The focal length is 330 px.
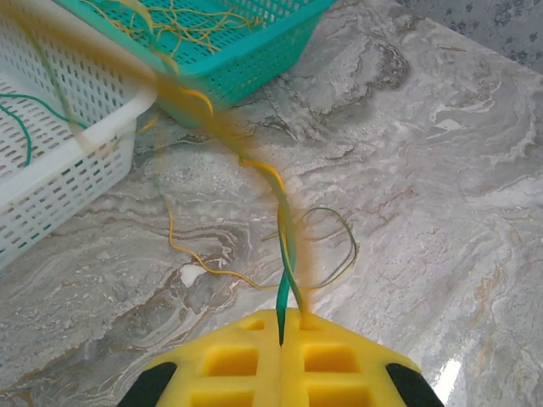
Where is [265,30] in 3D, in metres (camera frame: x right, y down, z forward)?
(-0.010, -0.158, 0.302)

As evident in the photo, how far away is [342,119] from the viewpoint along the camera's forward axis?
404 mm

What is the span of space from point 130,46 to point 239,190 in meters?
0.154

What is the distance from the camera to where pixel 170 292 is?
26.9 centimetres

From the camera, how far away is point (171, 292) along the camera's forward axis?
27.0 cm

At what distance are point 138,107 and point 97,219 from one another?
12.1 centimetres

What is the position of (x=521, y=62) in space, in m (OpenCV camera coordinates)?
(0.430, -0.248, 0.576)

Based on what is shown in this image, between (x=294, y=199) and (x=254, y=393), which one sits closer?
(x=254, y=393)

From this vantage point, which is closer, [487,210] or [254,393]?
[254,393]

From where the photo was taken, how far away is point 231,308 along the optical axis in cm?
26.9

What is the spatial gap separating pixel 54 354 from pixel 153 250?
0.100m

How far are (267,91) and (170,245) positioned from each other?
22.9 cm

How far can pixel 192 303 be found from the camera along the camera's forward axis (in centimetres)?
26.7

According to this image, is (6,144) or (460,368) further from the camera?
(6,144)

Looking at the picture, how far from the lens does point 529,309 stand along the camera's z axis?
298mm

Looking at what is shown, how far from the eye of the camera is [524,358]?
274mm

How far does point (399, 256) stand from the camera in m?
0.312
